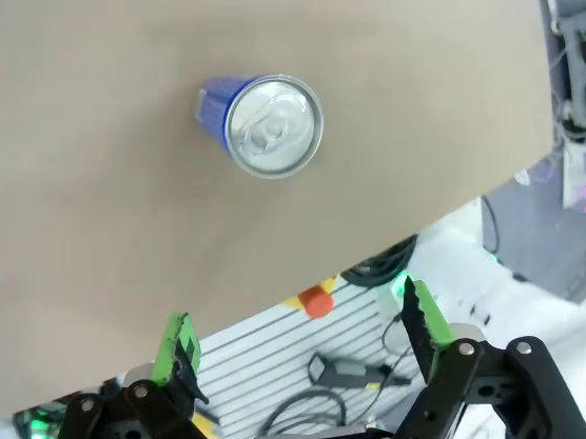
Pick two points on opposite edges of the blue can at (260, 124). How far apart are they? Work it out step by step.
Physical size ≈ 5.1 cm
Edges: (260, 76), (260, 177)
Apparent size = 177 − 76 = 101 px
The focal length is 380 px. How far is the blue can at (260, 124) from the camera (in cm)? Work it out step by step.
Depth = focal length × physical size / apparent size = 380 × 5.1 / 101 = 19.2 cm
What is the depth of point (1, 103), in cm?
23.9
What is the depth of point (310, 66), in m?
0.315
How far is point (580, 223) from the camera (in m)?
2.268
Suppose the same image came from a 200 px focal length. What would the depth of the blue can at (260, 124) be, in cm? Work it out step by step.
Depth = focal length × physical size / apparent size = 200 × 5.1 / 101 = 10.1 cm
